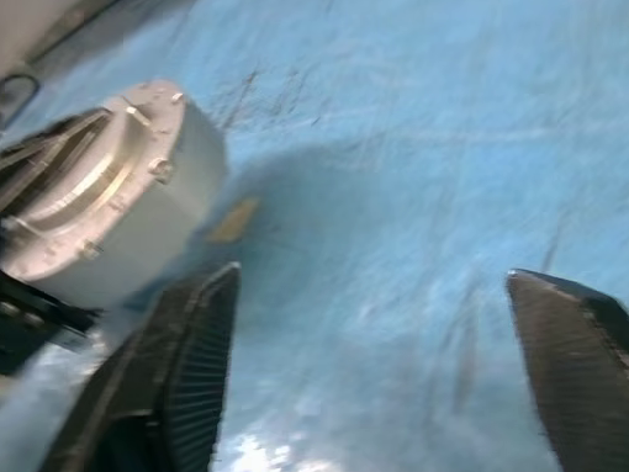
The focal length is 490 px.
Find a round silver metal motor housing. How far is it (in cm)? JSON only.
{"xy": [100, 234], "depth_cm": 14.1}
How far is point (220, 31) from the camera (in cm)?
37.3
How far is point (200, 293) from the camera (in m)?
0.08
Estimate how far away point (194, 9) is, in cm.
44.5
